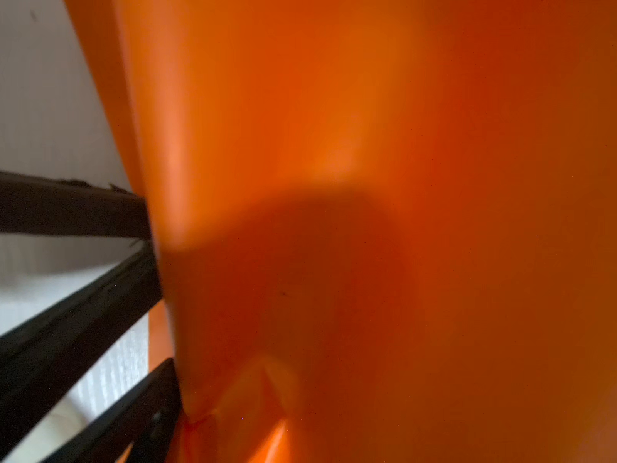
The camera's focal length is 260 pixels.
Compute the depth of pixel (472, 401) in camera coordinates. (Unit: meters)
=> 0.075
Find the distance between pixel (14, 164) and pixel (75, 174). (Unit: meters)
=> 0.021
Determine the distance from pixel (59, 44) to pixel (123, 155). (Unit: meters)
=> 0.037
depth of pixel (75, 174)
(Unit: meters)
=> 0.089
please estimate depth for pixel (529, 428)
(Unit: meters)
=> 0.101
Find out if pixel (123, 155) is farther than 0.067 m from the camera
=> Yep
